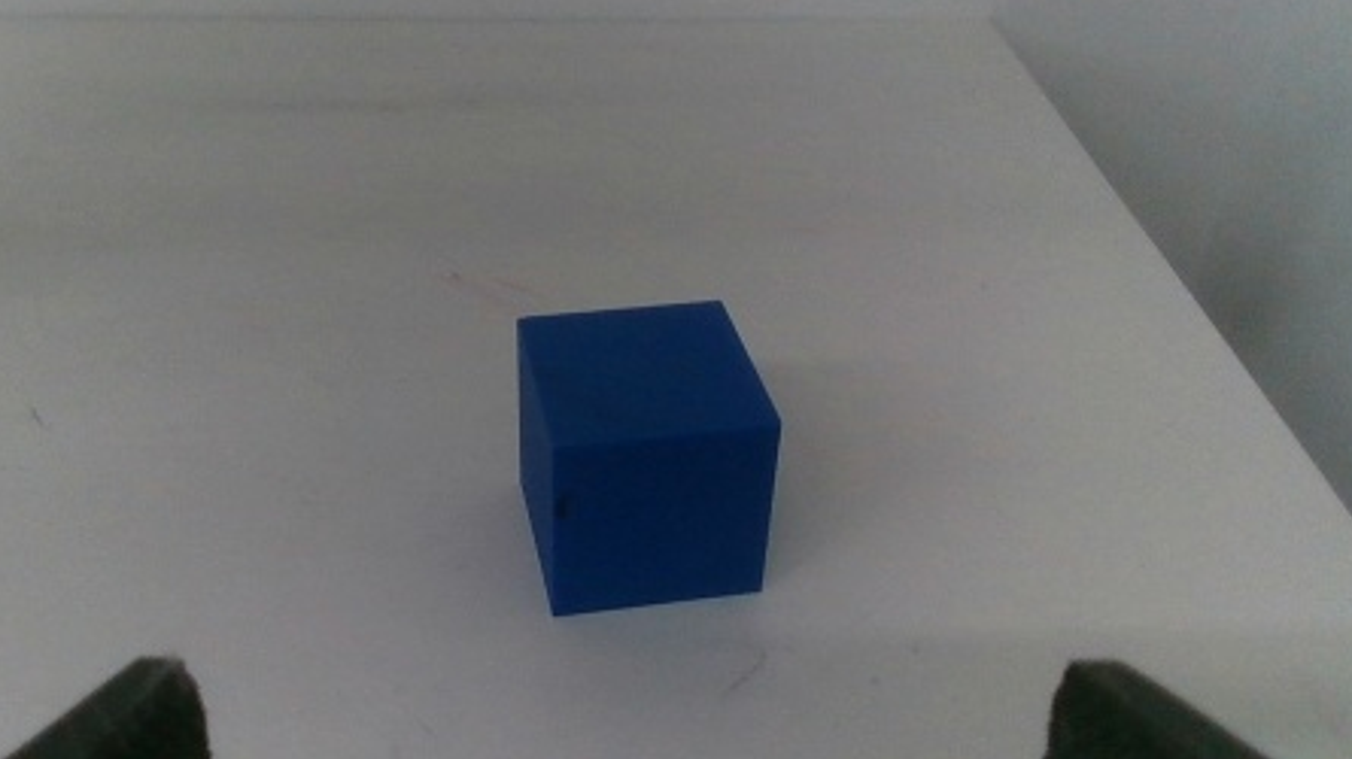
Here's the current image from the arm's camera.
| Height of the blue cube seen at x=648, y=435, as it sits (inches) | 2.0 |
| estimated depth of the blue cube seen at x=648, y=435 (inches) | 11.2 |
